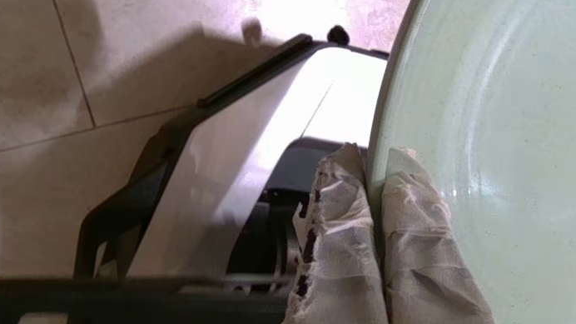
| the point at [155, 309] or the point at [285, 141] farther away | the point at [285, 141] |
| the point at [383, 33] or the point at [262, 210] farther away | the point at [383, 33] |
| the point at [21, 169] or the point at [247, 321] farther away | the point at [21, 169] |
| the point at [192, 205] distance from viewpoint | 51.0cm |
